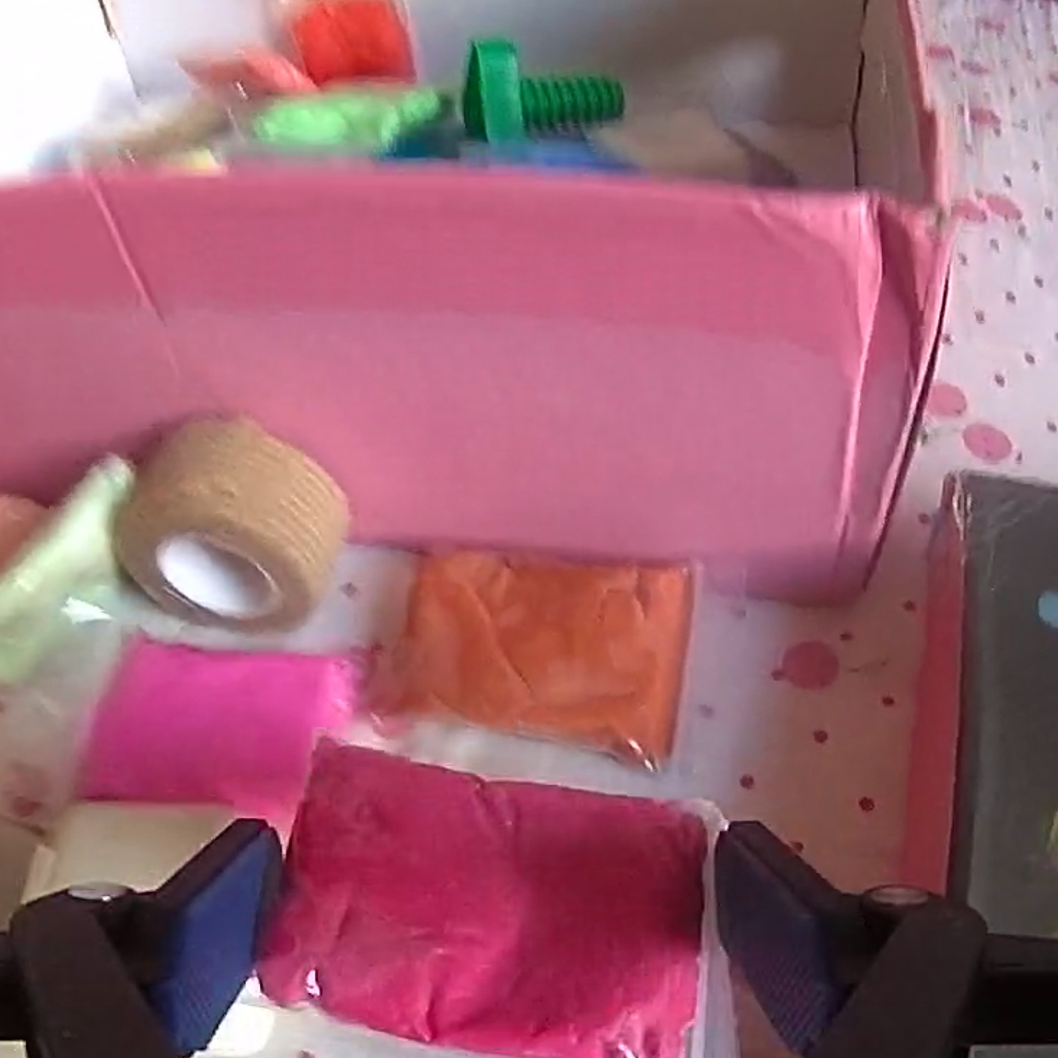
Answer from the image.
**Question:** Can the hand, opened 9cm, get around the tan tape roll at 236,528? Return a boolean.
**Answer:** true

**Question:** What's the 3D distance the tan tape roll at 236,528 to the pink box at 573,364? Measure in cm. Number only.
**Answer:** 7.5

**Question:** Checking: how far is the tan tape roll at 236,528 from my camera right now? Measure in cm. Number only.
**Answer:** 21.2

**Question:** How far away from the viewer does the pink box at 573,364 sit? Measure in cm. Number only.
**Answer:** 18.7

